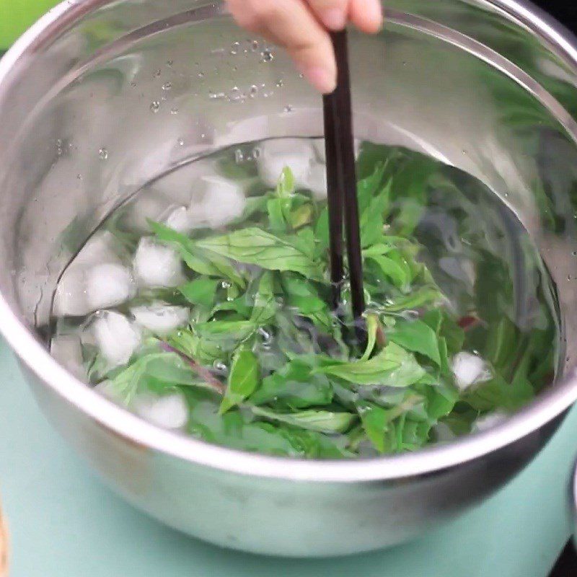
Between the green leaf near (263, 251) and the dark brown chopstick near (342, 182), what's closest to the camera?
Answer: the dark brown chopstick
what's the real distance the dark brown chopstick near (342, 182) to the green leaf near (263, 251)
Round it.
Answer: 10 cm
Before I go further, how long is the floating ice cube near (161, 317)? Round it.
Answer: 3 cm
